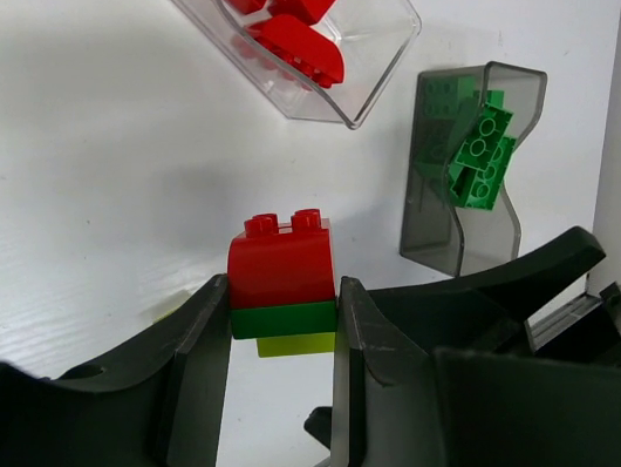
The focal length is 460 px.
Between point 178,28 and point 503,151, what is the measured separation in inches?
10.84

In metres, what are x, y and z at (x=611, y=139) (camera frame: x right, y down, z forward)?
(0.414, -0.130, 0.647)

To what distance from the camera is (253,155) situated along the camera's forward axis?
0.296 m

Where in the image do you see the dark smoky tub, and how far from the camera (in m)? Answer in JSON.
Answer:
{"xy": [431, 193], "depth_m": 0.368}

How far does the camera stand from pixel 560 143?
529 mm

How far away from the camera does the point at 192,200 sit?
0.910 feet

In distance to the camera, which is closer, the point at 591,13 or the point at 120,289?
the point at 120,289

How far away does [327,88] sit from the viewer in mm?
288

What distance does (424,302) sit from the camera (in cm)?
22.3

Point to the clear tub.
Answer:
(383, 26)

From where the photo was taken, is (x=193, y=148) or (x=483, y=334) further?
(x=193, y=148)

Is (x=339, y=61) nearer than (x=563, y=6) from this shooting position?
Yes

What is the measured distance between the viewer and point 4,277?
22.5cm

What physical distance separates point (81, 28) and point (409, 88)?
0.241m

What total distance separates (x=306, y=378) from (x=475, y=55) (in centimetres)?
31.1

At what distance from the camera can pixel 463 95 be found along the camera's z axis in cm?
33.8

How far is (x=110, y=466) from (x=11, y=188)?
206mm

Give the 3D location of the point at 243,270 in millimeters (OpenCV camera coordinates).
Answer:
(-20, 11, 137)

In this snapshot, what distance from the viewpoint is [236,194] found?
0.294 metres
